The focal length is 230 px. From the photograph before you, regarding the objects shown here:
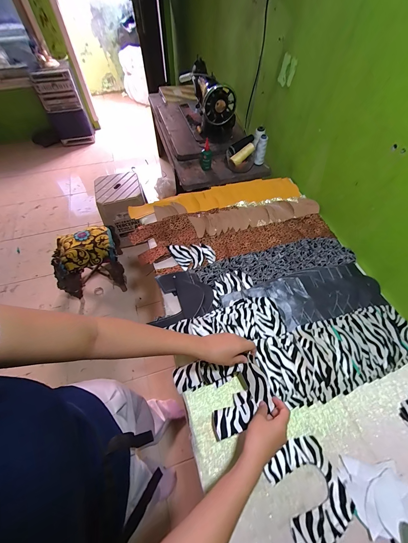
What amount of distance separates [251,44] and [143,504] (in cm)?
167.8

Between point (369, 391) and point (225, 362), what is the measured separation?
35.6cm

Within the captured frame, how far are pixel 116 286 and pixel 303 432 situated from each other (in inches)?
51.96

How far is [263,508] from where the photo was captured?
0.413 m

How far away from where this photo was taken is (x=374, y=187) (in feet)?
1.983

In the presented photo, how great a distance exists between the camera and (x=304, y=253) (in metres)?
0.702

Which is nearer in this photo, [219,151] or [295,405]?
[295,405]

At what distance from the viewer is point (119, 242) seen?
155.7cm

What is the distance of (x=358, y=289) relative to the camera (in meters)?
0.637

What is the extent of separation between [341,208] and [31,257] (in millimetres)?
1993

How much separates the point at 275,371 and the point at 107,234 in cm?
112.4

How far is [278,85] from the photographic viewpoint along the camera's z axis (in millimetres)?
888

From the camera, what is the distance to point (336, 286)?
63.3 centimetres

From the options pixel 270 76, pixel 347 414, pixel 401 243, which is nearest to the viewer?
pixel 347 414

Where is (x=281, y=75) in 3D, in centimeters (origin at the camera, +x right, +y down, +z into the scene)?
(28.8, -73.0, 84.1)

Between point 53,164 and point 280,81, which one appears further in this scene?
point 53,164

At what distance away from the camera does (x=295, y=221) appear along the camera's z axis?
0.791m

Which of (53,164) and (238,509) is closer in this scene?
(238,509)

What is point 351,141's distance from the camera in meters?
0.648

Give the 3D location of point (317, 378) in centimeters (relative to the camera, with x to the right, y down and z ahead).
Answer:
(25.9, 24.6, 51.7)

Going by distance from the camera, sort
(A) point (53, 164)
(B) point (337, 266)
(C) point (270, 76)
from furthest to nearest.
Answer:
(A) point (53, 164)
(C) point (270, 76)
(B) point (337, 266)

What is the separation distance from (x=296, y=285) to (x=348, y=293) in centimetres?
14.3

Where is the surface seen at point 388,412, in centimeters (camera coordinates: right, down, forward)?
(40.1, 30.6, 49.1)
